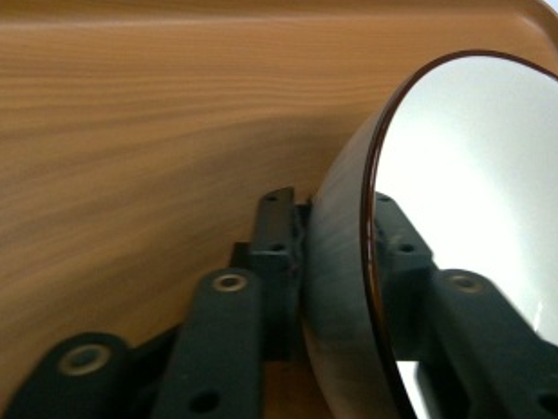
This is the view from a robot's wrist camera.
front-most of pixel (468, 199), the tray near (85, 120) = tray near (85, 120)
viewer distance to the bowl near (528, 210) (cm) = 16.6
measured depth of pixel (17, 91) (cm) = 11.0
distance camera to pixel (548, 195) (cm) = 16.2
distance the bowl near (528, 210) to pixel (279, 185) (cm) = 11.2
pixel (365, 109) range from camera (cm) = 16.3
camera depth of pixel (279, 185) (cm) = 13.4
